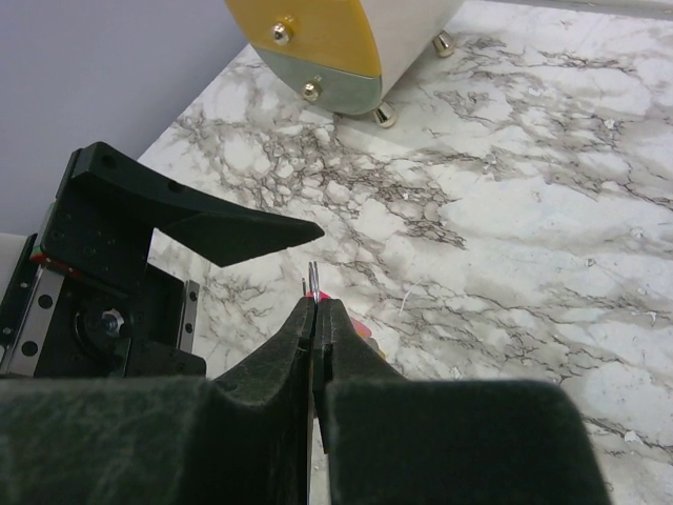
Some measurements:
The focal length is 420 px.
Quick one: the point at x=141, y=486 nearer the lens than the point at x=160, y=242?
Yes
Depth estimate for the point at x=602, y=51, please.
Approximately 43.7 centimetres
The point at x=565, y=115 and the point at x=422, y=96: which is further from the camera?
The point at x=422, y=96
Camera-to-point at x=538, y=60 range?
Approximately 46.4 centimetres
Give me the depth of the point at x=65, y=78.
Approximately 60.2 centimetres
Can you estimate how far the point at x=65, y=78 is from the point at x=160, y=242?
Approximately 29.3 centimetres
